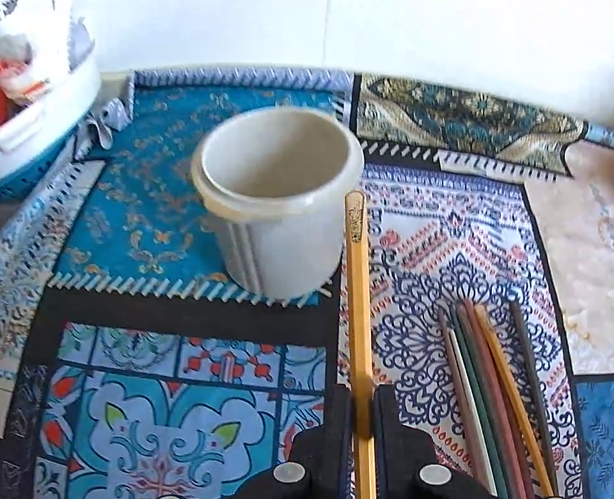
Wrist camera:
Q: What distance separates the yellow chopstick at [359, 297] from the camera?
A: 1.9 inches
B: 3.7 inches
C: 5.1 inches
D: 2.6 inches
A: C
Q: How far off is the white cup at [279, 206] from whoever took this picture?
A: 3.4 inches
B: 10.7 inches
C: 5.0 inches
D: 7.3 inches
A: D
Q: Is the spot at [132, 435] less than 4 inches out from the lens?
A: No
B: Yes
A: A
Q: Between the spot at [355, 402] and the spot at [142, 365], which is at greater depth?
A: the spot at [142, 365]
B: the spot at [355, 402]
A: A
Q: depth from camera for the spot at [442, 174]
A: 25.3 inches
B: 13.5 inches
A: B
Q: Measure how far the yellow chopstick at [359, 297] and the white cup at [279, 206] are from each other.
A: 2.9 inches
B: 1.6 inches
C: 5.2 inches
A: A
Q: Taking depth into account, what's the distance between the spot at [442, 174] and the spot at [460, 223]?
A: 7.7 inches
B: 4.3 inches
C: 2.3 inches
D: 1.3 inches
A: C
